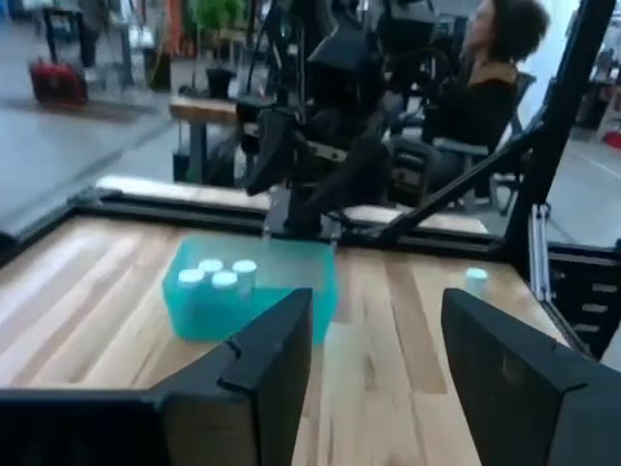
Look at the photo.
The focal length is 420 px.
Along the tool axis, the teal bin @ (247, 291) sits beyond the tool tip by 30.8 cm.
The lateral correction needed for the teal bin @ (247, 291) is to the left.
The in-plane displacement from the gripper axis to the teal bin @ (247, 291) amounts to 11.8 cm left and 15.5 cm down.
